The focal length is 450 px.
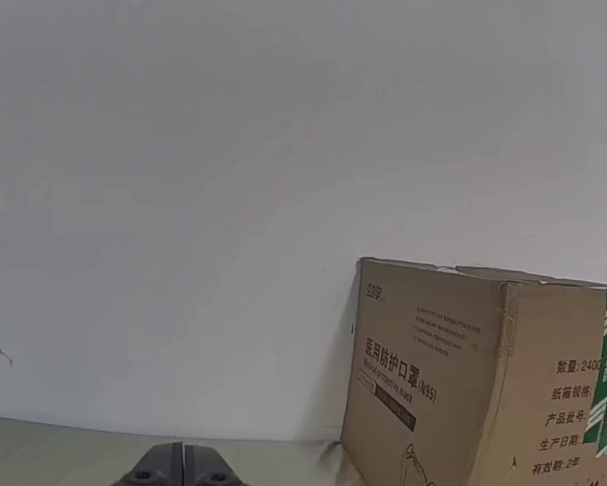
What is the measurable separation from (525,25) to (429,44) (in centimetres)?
42.7

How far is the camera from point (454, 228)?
126.3 cm

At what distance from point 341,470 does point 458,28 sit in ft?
4.185

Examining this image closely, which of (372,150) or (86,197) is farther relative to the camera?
(372,150)

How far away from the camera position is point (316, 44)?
1.167 meters

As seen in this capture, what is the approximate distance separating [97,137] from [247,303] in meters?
0.576

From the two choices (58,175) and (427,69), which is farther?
(427,69)

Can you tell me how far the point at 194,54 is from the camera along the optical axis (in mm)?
1092

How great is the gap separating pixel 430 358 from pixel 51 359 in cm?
90.7

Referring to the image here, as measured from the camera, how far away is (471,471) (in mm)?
600

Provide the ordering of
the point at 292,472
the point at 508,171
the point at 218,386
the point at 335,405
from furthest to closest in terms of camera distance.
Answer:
the point at 508,171 → the point at 335,405 → the point at 218,386 → the point at 292,472

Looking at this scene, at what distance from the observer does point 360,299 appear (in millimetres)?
1195

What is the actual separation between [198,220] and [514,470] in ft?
2.869

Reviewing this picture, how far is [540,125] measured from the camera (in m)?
1.333

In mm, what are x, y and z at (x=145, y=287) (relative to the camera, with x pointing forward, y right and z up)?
(1067, -390, -111)

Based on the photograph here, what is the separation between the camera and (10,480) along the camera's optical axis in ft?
2.210

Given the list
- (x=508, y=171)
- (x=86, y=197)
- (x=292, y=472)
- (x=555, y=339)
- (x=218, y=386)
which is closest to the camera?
(x=555, y=339)

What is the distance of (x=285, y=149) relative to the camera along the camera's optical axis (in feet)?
3.769

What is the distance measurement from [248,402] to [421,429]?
0.519m

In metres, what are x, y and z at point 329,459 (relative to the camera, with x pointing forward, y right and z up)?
(1.047, 0.086, -0.531)

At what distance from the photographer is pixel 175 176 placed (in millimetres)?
1083

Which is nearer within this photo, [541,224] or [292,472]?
[292,472]

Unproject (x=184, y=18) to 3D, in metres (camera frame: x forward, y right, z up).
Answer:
(1.084, -0.288, 0.607)
